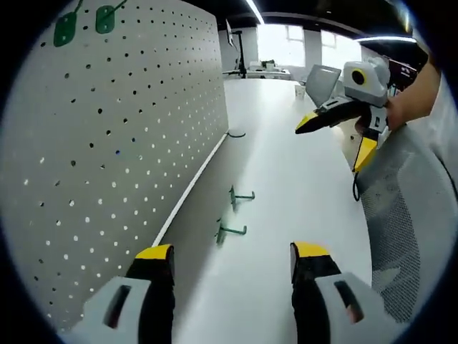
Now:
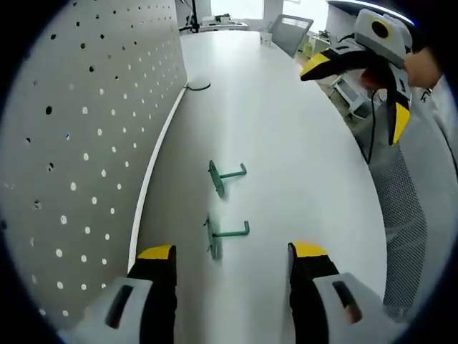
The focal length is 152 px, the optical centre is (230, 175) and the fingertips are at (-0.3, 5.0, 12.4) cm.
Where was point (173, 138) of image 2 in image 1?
[207, 174]
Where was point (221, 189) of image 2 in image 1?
[234, 204]
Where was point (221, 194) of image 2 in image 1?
[233, 207]
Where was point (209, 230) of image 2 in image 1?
[219, 224]
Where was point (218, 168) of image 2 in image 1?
[235, 191]
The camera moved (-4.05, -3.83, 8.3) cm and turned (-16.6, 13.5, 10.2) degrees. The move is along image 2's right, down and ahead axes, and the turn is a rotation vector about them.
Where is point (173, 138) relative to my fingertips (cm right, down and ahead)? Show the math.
Match in image 1: (207, 174)
Lens distortion: too large to triangulate
Depth by eye ≈ 21.7 cm
Right of the camera ≈ -8.8 cm
Down from the camera ≈ -5.6 cm
From the fingertips = (right, down, depth) − fingertips = (-8.8, -5.6, 21.7) − (-0.3, 5.0, 12.4) = (-8.5, -10.6, 9.3) cm
Between the fingers? no
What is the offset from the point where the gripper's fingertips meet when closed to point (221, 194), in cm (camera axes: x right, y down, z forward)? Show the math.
Match in image 1: (233, 207)
Lens distortion: small
Without the rotation = (233, 207) rotated by (16.6, -13.5, -10.2) degrees = (199, 165)
Disparity in y = 165 − 194 = -29 px
Pixels from centre = 165 − 175 = -10 px
Depth = (focal length × move down − pixels from centre × move ahead) ÷ disparity = (152 × (-3.83) − (-10) × 8.3) ÷ (-29) = (-582.16 − (-83)) ÷ (-29) = -499.16 ÷ (-29) = 17.2 cm
Right of the camera = (x − centre x) × depth ÷ focal length = (221 − 230) × 17.2 ÷ 152 = -1.0 cm
Down from the camera = (y − centre y) × depth ÷ focal length = (194 − 175) × 17.2 ÷ 152 = 2.1 cm
From the fingertips = (right, down, depth) − fingertips = (-1.0, 2.1, 17.2) − (-0.3, 5.0, 12.4) = (-0.7, -2.9, 4.8) cm
Between the fingers? no
